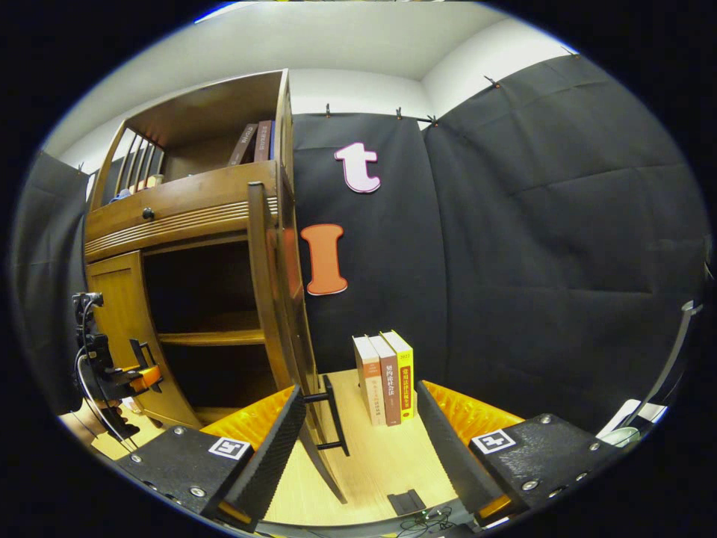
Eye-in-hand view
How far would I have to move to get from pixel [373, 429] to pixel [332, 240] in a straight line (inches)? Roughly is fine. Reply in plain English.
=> Approximately 31 in.
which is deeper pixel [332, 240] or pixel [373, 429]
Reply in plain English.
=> Pixel [332, 240] lies farther out.
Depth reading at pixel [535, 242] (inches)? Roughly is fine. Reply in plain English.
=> Roughly 25 in from the viewpoint.
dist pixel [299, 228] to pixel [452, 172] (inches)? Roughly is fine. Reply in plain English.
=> They're about 31 in apart.
